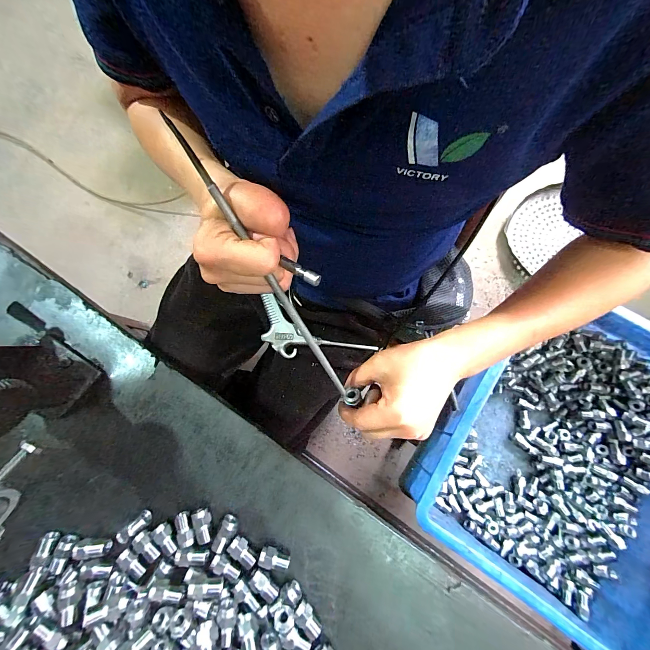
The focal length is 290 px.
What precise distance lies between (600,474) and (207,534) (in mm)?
560

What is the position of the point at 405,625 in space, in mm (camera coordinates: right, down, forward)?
(76, 283, 276)

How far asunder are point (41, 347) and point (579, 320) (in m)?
0.542

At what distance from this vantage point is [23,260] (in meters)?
0.371

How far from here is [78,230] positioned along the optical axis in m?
1.003

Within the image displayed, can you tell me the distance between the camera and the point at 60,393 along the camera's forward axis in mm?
307

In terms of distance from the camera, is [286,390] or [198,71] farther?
[286,390]

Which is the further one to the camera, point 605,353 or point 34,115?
point 34,115

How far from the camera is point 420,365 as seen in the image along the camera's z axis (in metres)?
0.247

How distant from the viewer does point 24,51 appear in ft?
4.013

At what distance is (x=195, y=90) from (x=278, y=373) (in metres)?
0.331

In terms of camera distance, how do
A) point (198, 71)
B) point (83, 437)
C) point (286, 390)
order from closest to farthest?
point (198, 71) < point (83, 437) < point (286, 390)

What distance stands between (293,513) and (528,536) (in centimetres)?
40.0

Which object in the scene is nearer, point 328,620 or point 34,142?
point 328,620

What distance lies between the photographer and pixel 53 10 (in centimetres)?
128.6

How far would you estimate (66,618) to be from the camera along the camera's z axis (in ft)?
0.837

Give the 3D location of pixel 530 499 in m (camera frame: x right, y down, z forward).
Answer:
(0.333, 0.282, 0.476)

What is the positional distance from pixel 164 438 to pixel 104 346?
0.419 ft

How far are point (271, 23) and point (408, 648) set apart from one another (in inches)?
18.94

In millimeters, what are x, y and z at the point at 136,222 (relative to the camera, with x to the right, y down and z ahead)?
(-674, -367, 1049)

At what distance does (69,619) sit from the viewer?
256 millimetres

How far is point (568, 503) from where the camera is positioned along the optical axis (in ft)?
1.499

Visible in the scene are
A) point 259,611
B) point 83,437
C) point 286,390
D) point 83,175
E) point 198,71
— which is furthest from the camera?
point 83,175
